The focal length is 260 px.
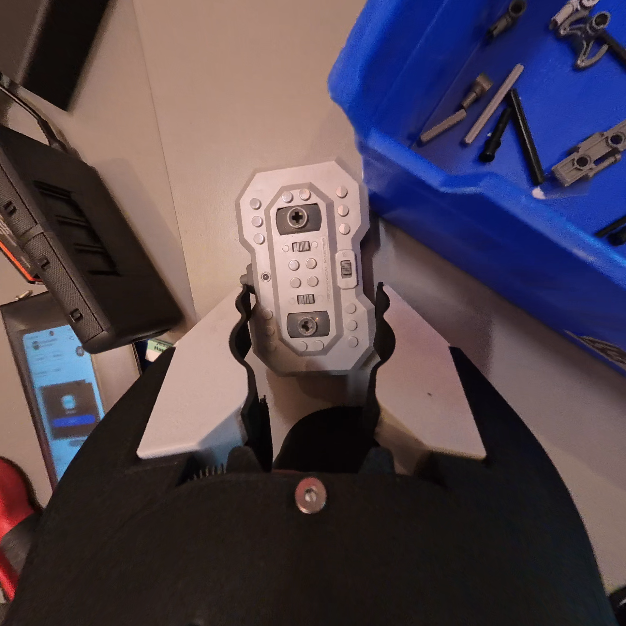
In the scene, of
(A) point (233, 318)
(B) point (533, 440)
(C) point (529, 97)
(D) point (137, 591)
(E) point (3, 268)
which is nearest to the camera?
(D) point (137, 591)

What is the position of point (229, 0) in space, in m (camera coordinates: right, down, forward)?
(-0.046, -0.172, 0.145)

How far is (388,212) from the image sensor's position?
0.126 meters

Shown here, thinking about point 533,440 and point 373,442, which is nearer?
point 533,440

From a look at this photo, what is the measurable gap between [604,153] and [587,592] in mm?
171

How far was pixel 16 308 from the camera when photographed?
195mm

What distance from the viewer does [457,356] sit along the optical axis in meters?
0.086

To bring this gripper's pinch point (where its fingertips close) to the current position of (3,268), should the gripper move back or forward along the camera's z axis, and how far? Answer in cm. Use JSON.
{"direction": "forward", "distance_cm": 5.2}

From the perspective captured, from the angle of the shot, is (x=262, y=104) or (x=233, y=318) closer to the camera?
(x=233, y=318)

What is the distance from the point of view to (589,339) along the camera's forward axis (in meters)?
0.116

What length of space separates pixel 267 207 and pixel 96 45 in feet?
0.587

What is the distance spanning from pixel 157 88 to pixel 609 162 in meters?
0.242

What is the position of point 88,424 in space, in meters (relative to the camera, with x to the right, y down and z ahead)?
(-0.161, 0.080, 0.189)

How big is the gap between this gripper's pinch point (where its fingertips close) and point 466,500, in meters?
0.117

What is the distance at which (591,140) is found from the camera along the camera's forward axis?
0.405 feet

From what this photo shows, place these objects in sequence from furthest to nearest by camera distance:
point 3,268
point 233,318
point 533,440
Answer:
point 3,268 → point 233,318 → point 533,440

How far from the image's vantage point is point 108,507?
51mm

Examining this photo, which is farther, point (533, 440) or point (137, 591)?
point (533, 440)

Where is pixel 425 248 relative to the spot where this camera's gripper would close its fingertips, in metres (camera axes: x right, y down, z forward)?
(0.063, -0.021, -0.004)

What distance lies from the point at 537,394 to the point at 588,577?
13.5 centimetres

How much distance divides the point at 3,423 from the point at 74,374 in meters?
0.112

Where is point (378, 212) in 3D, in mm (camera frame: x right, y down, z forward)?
(36, -54, 142)

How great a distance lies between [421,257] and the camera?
14.8 centimetres

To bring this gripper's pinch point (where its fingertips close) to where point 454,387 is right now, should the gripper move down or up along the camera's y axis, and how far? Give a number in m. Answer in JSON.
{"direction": "down", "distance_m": 0.037}

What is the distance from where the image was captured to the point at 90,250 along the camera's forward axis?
14.5 centimetres

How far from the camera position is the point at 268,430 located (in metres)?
0.175

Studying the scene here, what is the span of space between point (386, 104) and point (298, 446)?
16.4 cm
